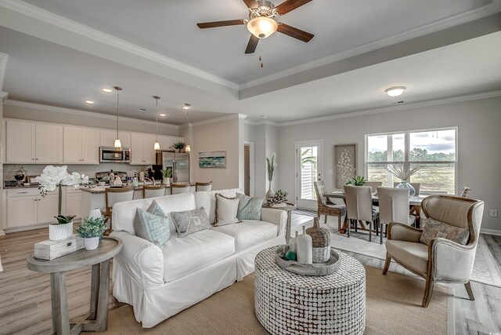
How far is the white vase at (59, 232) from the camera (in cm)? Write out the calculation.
Opposite edges: (48, 231), (73, 231)
Actual size ≈ 17.3 cm
Size in the image = 73 - 48 = 25 px
Focal length ≈ 240 px
Depth = focal length · actual size / size in the image = 240 · 17.3 / 25 = 166.1 cm
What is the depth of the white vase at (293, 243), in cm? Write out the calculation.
Opposite edges: (296, 230), (294, 252)
Actual size ≈ 19.5 cm
Size in the image = √((296 - 294)² + (252 - 230)²) = 22 px
Depth = focal length · actual size / size in the image = 240 · 19.5 / 22 = 212.7 cm
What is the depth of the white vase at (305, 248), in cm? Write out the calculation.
Opposite edges: (304, 227), (305, 264)
Actual size ≈ 29.9 cm
Size in the image = √((305 - 304)² + (264 - 227)²) = 37 px
Depth = focal length · actual size / size in the image = 240 · 29.9 / 37 = 193.9 cm
